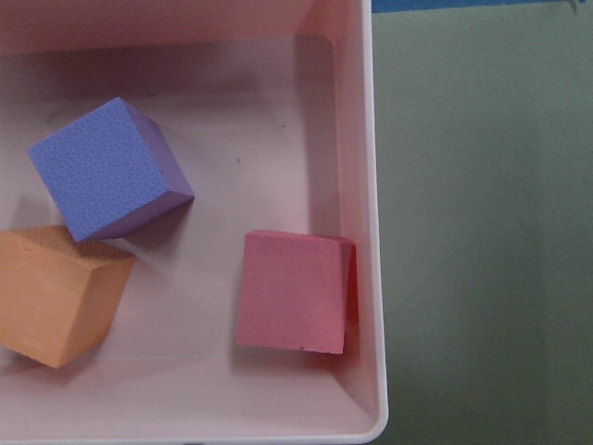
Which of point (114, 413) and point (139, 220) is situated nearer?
point (114, 413)

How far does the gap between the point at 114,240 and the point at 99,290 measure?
0.05 metres

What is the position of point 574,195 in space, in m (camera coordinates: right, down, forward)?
(0.191, -0.018, 0.295)

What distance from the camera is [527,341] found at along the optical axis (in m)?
0.30

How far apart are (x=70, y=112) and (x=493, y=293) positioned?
12.71 inches

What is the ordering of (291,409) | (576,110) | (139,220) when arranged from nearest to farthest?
(291,409)
(139,220)
(576,110)

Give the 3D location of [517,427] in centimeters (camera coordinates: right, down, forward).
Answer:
(15.3, 14.4, 29.6)

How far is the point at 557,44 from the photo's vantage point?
29.4 cm

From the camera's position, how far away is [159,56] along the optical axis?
0.30 metres

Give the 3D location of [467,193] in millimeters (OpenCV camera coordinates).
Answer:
(118, -19, 297)

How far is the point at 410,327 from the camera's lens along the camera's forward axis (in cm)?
29.9

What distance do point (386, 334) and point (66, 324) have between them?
0.667 ft

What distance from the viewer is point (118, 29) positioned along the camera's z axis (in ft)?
0.92

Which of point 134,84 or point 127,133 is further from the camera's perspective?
point 134,84

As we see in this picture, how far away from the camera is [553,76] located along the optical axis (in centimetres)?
29.5

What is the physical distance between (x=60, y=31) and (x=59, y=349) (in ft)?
0.66

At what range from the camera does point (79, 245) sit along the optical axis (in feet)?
0.90

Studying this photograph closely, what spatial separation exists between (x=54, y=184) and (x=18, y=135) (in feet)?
0.32

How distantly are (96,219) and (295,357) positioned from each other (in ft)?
0.52

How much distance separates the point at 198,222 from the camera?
0.988 ft

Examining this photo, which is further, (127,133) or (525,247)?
(525,247)

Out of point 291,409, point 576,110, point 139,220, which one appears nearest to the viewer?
point 291,409

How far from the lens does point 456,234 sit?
29.8 centimetres
